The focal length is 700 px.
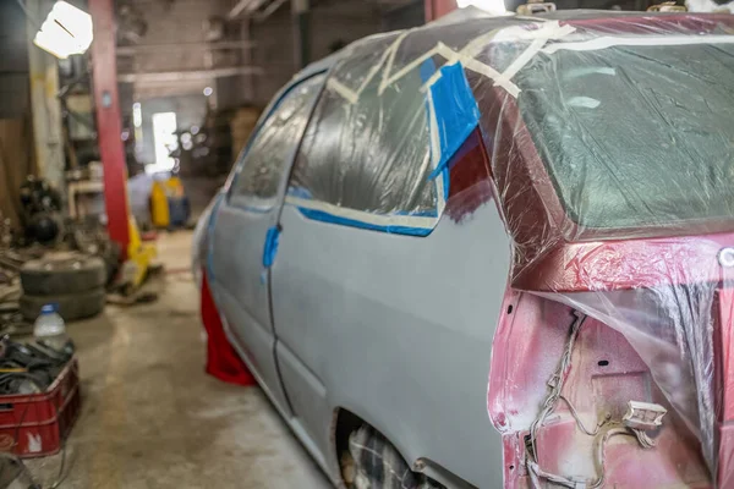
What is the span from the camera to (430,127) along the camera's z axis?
6.05 feet

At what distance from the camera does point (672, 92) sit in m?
1.75

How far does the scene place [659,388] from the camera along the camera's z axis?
1.45m

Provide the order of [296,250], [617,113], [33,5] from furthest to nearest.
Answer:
[33,5], [296,250], [617,113]

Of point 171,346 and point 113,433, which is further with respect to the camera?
point 171,346

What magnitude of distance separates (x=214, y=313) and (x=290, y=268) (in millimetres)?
2026

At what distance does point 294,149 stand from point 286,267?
0.55 m

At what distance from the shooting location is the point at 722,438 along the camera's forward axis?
1407 mm

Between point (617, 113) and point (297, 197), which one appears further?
point (297, 197)

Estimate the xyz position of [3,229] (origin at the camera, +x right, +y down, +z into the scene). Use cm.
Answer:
(-457, -19, 880)

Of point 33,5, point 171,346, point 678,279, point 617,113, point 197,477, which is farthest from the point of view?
point 33,5

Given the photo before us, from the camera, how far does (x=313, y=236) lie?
93.7 inches

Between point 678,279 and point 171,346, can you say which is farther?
point 171,346

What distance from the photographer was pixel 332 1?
1658cm

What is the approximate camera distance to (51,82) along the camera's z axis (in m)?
8.61

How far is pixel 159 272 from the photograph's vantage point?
824cm

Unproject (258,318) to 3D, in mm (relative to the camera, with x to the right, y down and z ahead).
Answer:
(-472, 323, 3057)

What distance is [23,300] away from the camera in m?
6.00

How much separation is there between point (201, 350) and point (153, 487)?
2.11 meters

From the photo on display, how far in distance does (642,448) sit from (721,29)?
4.11 feet

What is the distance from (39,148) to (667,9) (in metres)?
8.20

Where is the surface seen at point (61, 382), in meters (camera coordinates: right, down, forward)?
(-1.54, 0.69, 3.53)

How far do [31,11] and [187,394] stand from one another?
516 cm
